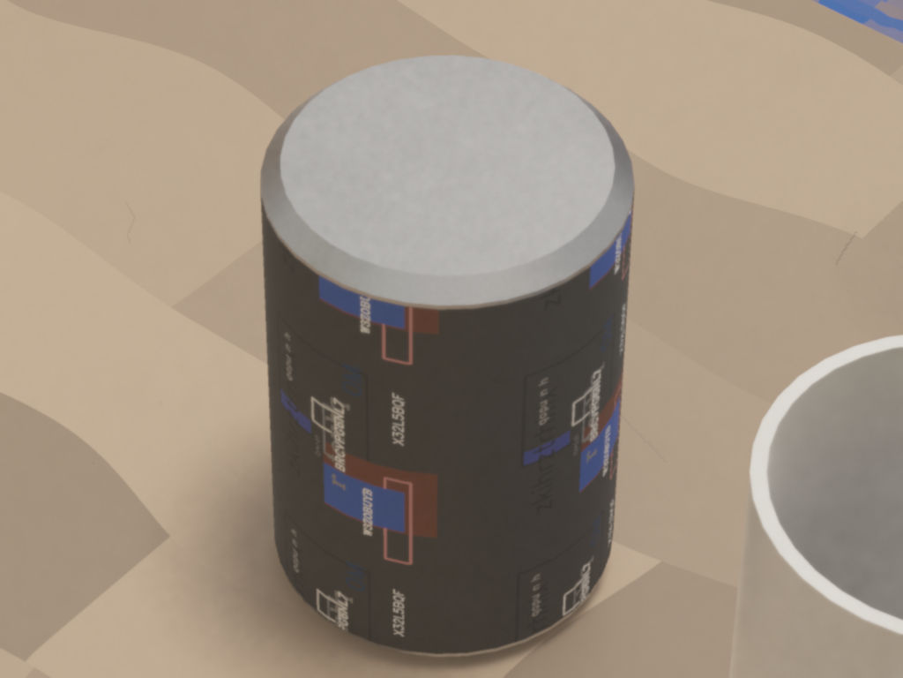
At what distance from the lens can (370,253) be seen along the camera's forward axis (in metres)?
0.65

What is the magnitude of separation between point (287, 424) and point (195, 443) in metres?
0.08

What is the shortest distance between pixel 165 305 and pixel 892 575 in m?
0.20

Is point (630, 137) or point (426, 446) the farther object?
point (630, 137)

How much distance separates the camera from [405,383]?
66.0 cm

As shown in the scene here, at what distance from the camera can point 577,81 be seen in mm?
858

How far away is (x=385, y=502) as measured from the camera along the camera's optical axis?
2.248ft

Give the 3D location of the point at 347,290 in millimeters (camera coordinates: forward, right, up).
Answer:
(649, -20, 9)

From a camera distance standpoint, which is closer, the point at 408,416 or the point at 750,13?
the point at 408,416

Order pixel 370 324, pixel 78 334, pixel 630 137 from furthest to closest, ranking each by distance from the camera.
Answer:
pixel 630 137, pixel 78 334, pixel 370 324

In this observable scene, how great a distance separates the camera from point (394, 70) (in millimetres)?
688

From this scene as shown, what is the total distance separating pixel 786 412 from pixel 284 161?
0.12m

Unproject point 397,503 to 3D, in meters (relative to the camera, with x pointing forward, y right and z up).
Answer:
(0.684, -0.011, -0.033)

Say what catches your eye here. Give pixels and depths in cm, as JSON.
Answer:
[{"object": "can", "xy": [445, 350], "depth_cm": 65.3}]

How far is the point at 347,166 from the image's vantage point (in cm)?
66.7

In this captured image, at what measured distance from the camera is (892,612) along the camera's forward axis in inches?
27.06

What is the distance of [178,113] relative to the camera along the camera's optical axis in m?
0.85

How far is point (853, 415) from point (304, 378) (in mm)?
111
